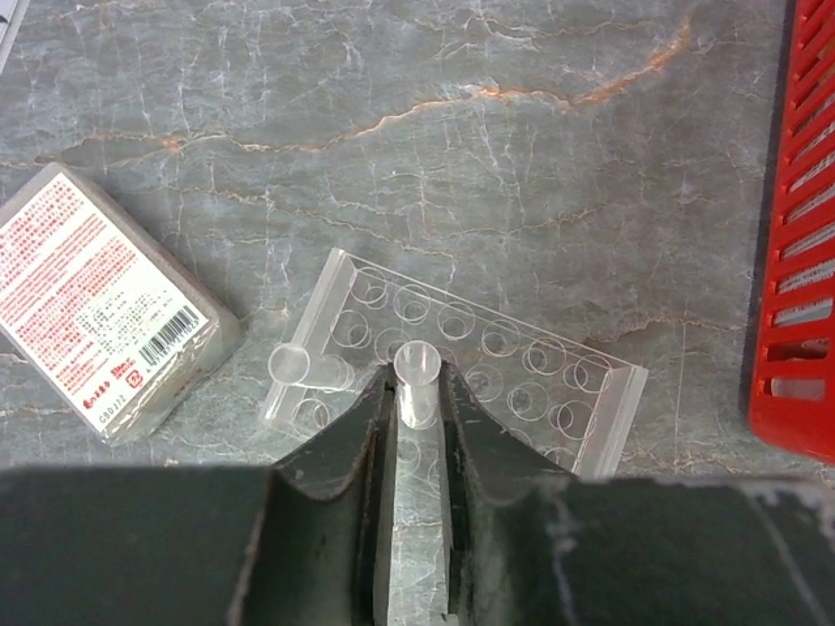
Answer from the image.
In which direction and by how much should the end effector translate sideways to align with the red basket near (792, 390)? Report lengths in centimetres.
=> 13.8cm to the right
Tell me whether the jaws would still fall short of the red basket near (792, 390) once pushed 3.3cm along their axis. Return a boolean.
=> false
